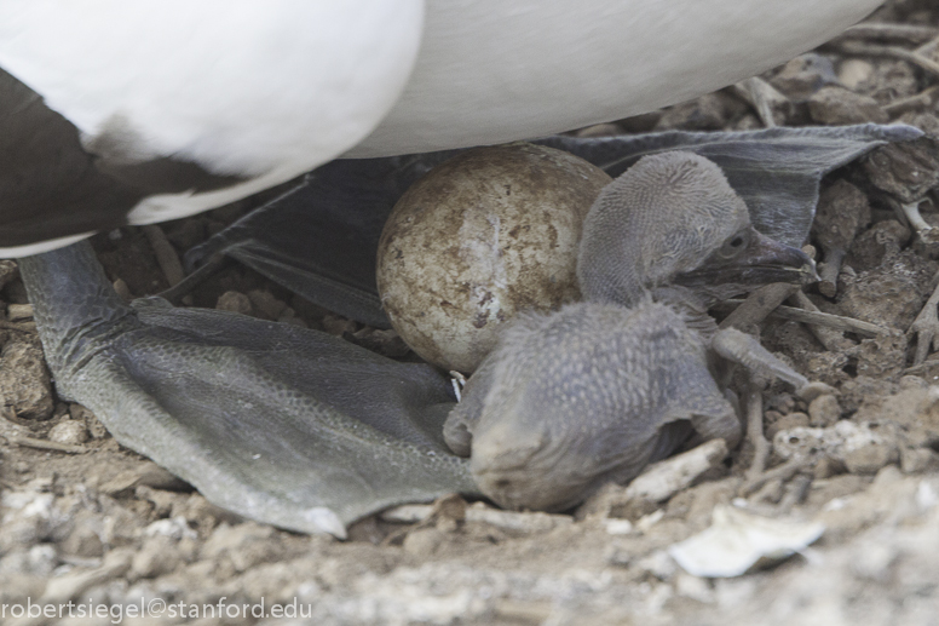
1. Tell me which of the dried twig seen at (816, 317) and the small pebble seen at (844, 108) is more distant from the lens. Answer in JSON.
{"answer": "small pebble"}
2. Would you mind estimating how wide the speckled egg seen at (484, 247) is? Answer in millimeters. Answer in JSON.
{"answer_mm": 41}
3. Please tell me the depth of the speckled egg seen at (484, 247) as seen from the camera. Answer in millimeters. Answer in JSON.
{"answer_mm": 320}
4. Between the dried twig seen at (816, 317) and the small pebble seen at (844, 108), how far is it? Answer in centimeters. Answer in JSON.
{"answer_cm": 10.3}
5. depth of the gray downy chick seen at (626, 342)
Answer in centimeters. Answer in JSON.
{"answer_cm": 28.8}
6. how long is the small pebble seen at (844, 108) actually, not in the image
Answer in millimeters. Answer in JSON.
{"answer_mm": 23}
